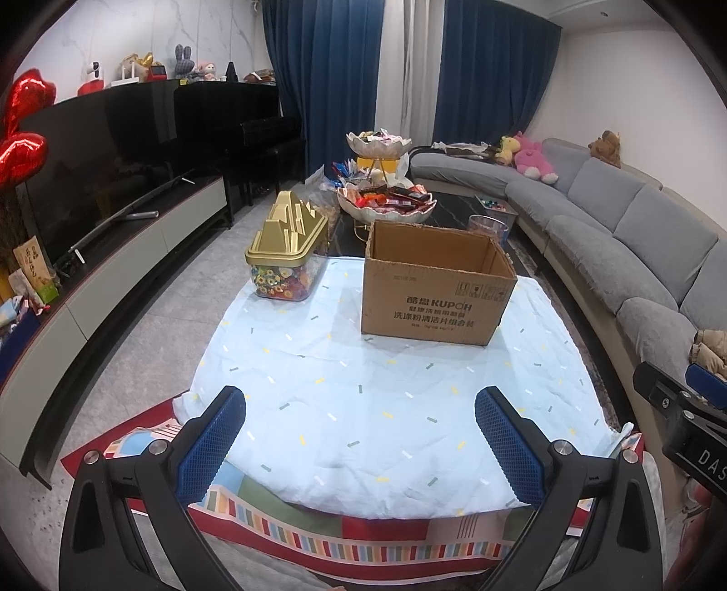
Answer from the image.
By how much does the camera's distance to pixel (301, 227) exceed its distance to pixel (308, 409)?
=> Approx. 15 centimeters
By how much does the camera's distance to pixel (281, 151) exceed its distance to pixel (121, 310)?
=> Approx. 101 centimeters
By how much does the camera's distance to pixel (425, 182) exceed its distance to pixel (195, 163)?
=> Approx. 45 centimeters
please estimate depth for pixel (529, 106)
=> Approx. 189 centimeters
How far is pixel (301, 227) from pixel (308, 409)?
=> Approx. 34 centimeters
how far between pixel (195, 163) and pixel (121, 310)
=> Approx. 120 centimeters
